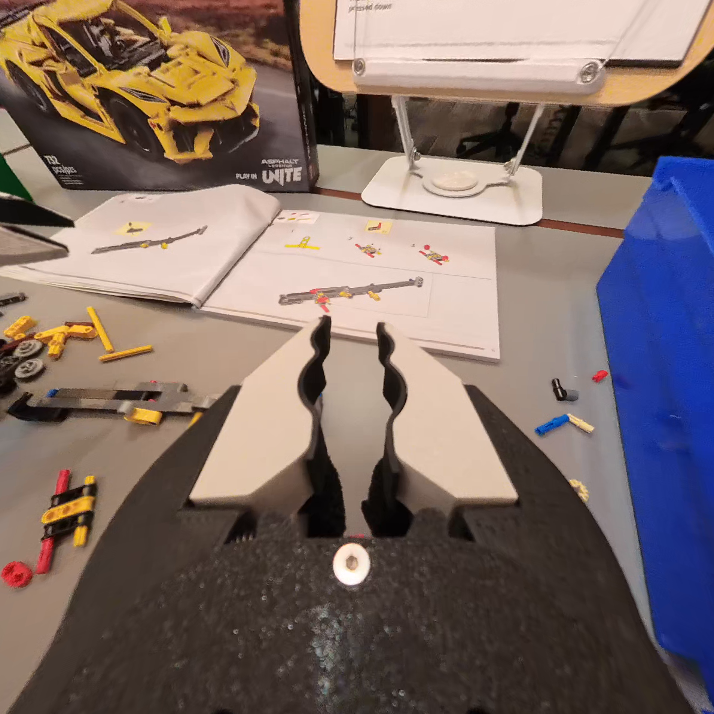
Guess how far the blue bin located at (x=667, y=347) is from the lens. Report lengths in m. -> 0.165 m
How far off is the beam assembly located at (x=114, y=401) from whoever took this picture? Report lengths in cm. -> 21.6 cm
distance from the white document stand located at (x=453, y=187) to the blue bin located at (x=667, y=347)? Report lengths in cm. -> 31.8 cm
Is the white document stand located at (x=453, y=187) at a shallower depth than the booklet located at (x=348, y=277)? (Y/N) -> N
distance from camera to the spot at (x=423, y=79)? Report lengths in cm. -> 26.8 cm
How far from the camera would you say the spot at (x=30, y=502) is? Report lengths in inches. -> 7.2 in
